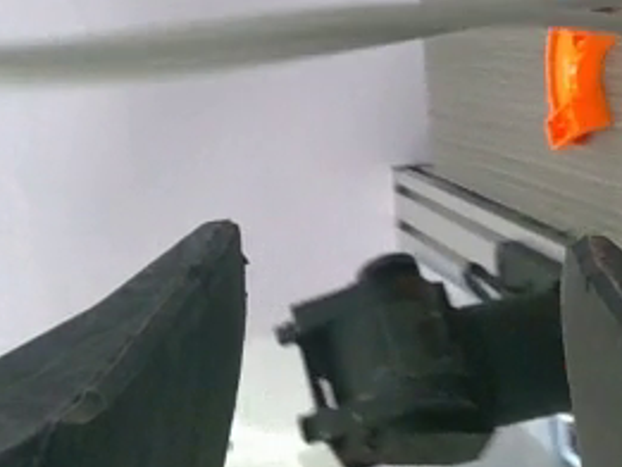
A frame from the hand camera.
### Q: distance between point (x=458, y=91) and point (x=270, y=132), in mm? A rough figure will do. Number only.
183

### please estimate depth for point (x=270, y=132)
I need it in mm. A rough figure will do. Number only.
794

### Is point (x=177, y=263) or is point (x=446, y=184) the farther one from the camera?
point (x=446, y=184)

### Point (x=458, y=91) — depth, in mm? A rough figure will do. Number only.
662

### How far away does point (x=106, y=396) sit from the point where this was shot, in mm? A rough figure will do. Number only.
91

